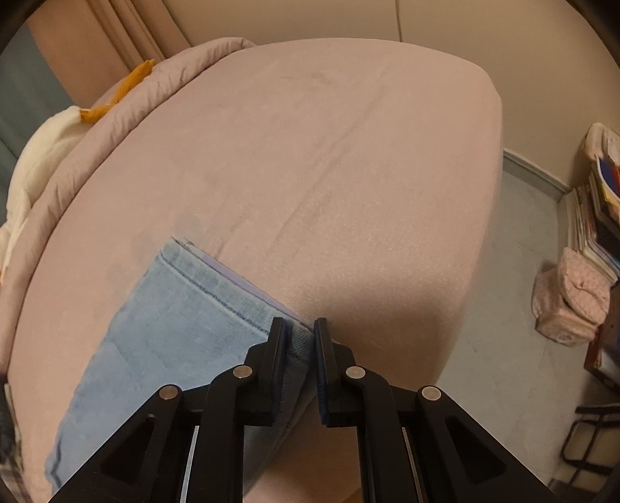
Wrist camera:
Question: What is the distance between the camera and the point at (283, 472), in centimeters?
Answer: 8.4cm

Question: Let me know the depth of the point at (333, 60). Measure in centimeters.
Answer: 28.4cm

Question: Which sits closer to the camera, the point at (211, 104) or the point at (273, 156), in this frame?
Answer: the point at (273, 156)

